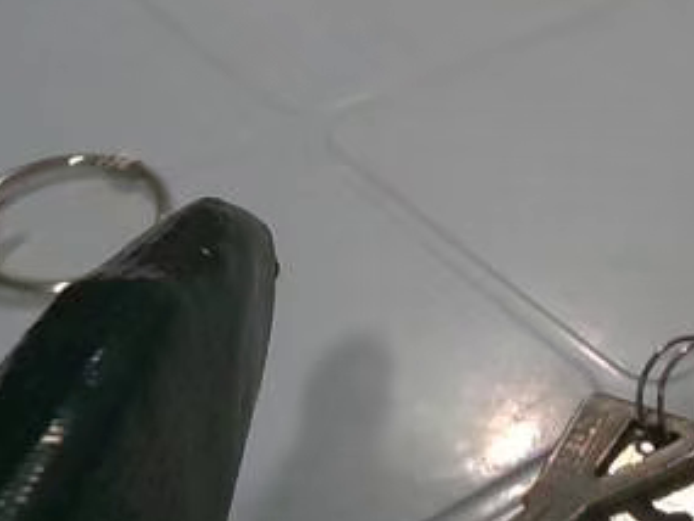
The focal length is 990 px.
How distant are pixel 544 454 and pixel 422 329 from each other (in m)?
0.03

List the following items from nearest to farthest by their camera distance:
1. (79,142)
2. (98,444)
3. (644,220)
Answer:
(98,444)
(644,220)
(79,142)

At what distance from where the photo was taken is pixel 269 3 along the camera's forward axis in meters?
0.27

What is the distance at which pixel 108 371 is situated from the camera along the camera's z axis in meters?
0.07

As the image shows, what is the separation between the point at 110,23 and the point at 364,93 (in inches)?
3.08

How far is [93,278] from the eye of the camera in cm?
8.0

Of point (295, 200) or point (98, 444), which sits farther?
point (295, 200)

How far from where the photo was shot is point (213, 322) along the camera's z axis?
0.276 ft

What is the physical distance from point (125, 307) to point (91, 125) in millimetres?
169

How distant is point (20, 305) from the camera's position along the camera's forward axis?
0.20 metres

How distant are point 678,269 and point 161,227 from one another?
0.12 metres

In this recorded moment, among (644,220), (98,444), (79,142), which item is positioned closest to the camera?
(98,444)

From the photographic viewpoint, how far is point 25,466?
64 millimetres

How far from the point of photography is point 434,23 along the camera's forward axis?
0.853ft

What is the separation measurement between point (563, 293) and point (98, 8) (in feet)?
0.53

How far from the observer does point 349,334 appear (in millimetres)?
182

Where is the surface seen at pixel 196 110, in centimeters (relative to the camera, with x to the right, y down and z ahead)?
(-3.5, -3.5, 23.7)

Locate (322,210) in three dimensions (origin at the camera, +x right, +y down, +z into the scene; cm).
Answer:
(-0.5, -1.0, 20.7)

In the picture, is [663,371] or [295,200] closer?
[663,371]

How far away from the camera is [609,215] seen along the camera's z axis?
0.20 meters

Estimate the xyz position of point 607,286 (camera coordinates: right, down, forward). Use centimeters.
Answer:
(4.9, 0.5, 18.4)

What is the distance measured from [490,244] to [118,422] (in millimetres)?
135

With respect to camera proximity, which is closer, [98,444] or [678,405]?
[98,444]
